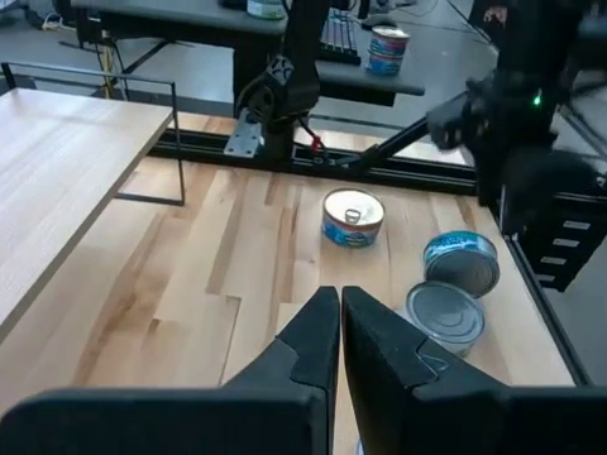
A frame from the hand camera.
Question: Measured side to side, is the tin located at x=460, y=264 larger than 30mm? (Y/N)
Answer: Y

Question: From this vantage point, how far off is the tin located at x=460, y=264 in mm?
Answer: roughly 467mm

